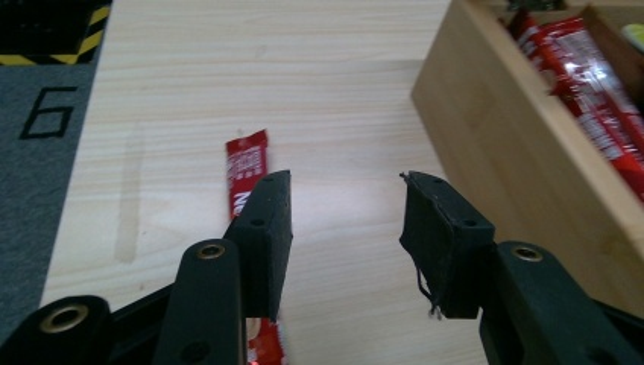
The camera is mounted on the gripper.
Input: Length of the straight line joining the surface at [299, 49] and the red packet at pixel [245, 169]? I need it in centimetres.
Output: Around 12.5 cm.
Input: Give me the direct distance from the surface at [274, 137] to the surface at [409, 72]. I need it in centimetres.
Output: Around 12.4 cm.
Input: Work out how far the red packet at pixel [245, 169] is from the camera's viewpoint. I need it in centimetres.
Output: Around 18.1 cm.
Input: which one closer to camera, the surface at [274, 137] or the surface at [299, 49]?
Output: The surface at [274, 137].
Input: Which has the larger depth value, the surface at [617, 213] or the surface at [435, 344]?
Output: The surface at [435, 344].
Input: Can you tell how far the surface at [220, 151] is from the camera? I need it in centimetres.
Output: Around 19.6 cm.
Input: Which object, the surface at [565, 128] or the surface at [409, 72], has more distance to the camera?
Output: The surface at [409, 72].
